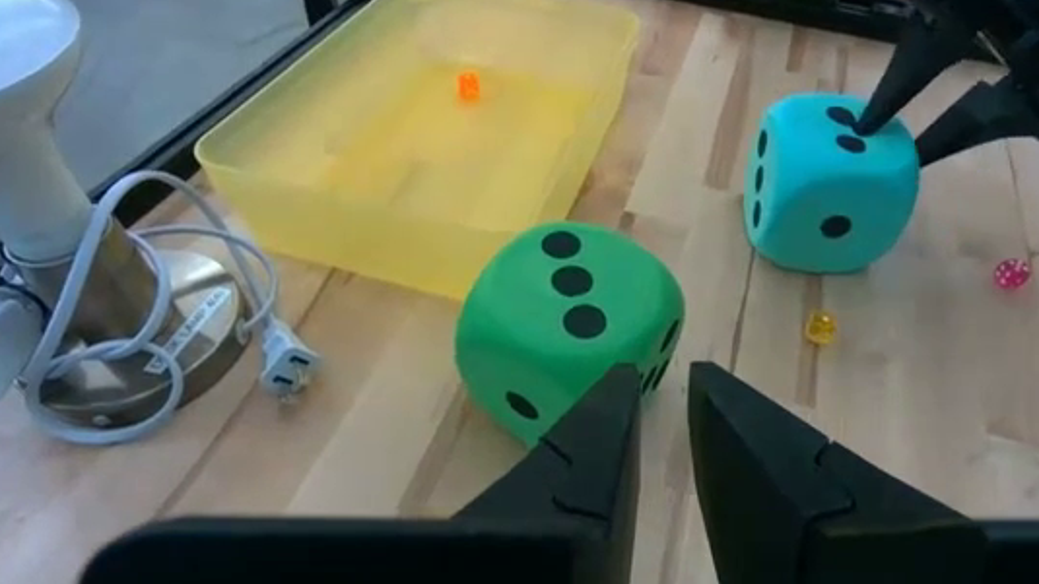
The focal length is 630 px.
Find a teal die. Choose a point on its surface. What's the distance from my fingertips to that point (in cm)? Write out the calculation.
Where the fingertips would meet: pixel (667, 386), depth ~ 11.0 cm
Teal die: pixel (830, 194), depth ~ 33.4 cm
Forward = object depth - fingertip depth = 33.4 - 11.0 = 22.4 cm
Right of the fingertips ~ 10.7 cm
Down from the fingertips ~ -6.2 cm
Straight-line distance = sqrt(forward**2 + right**2 + down**2) = sqrt(22.4**2 + 10.7**2 + (-6.2)**2) = 25.6 cm
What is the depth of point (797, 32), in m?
0.595
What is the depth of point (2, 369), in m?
0.248
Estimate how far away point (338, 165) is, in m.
0.409
